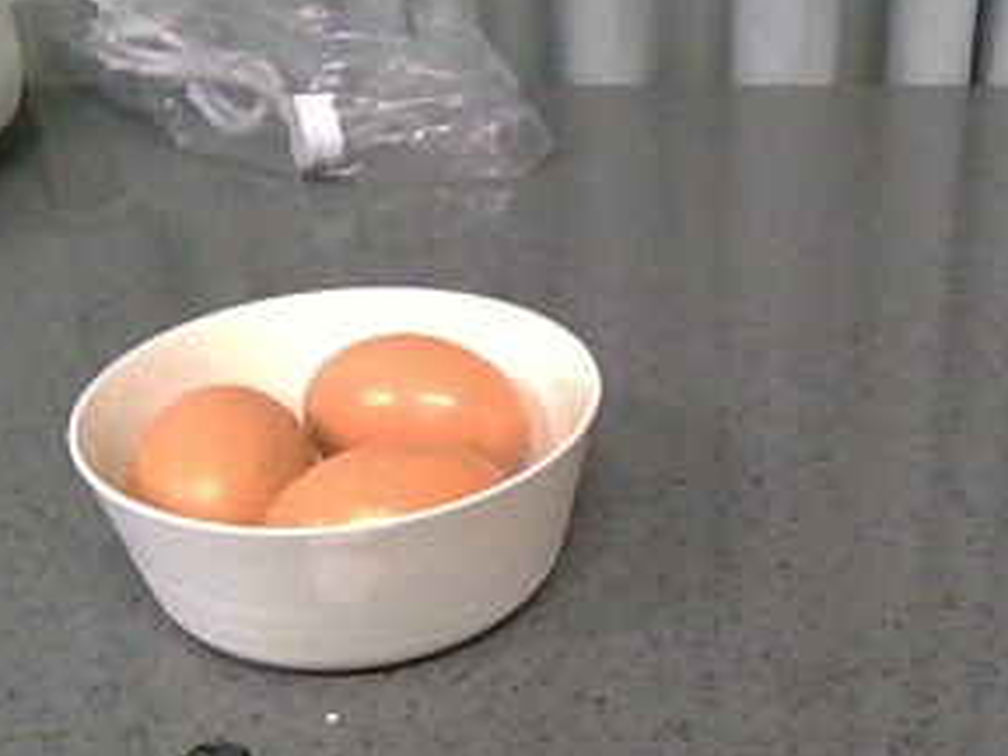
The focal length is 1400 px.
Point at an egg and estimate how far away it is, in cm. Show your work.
Location: (393, 390)
Opposite edges: (307, 387), (523, 408)
Size in the image = sqrt((523 - 307)^2 + (408 - 387)^2) = 217 px
Actual size ≈ 5.5 cm
Depth = focal length * actual size / size in the image = 1400 * 5.5 / 217 = 35.5 cm
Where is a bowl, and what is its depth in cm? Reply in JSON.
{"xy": [316, 600], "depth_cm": 28.8}
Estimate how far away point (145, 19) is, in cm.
67.6
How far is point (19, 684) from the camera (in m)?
0.308
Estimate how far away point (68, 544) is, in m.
0.357
